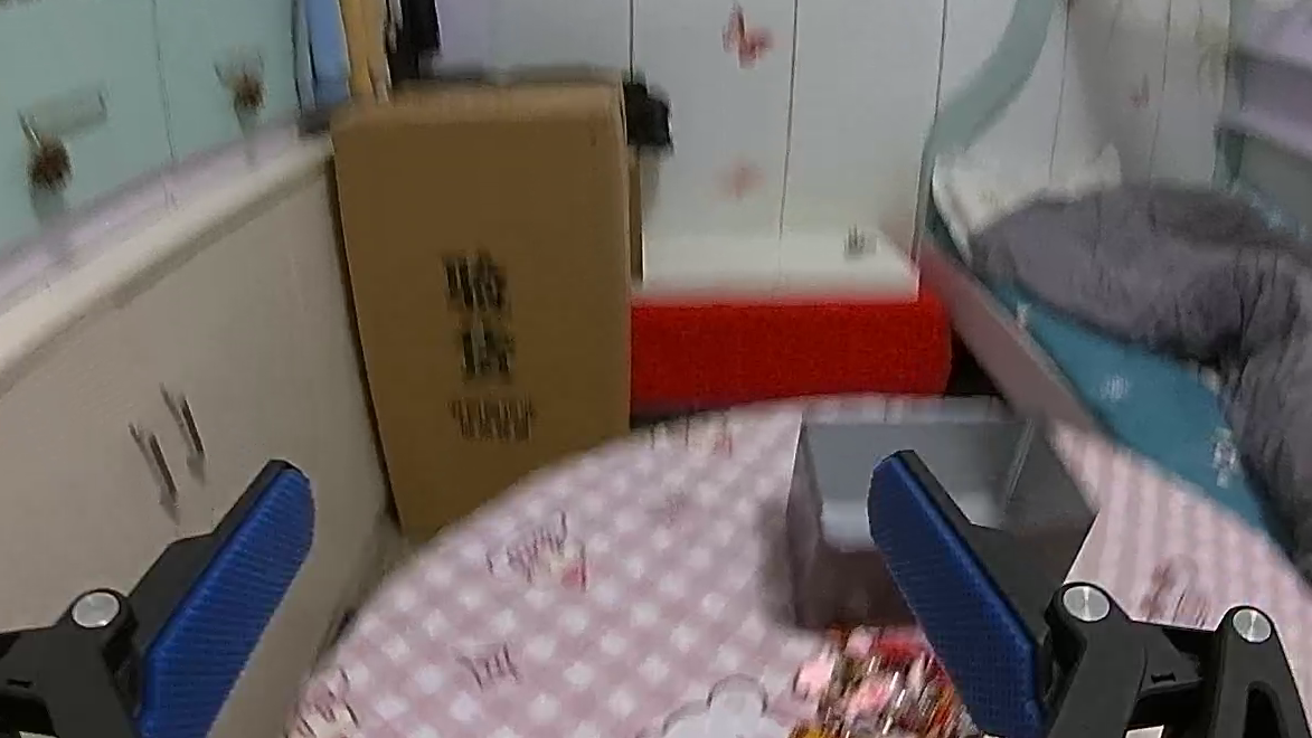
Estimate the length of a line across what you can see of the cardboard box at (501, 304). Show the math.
Actual span ≈ 44.1 cm
Edges: (358, 320), (628, 291)
Span in pixels = √((628 − 358)² + (320 − 291)²) = 272 px
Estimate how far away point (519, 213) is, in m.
1.006
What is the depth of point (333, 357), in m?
1.043
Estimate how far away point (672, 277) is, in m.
1.484
